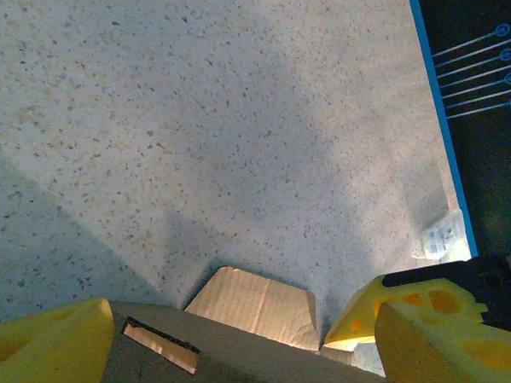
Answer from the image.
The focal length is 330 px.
How deep is the cardboard at (264,307) relative to the fingertips, in the gripper's pointing direction? Measure in millimeters. A rough figure will do.
122 mm in the pointing direction.

I'm aiming for the cardboard at (264,307): left or right from here?
From what I can see, right.

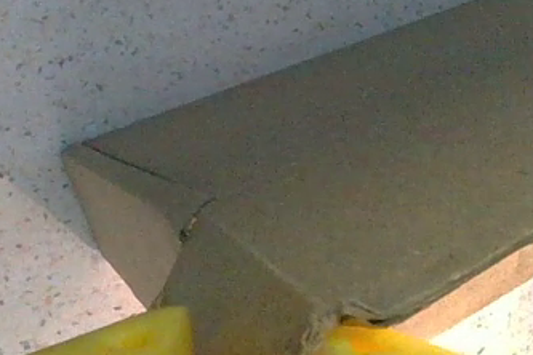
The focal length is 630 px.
How deep is the cardboard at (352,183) relative to the fingertips, in the gripper's pointing direction? Measure in millimeters. A rough figure will do.
41 mm in the pointing direction.

I'm aiming for the cardboard: left or right from here?
From what I can see, right.

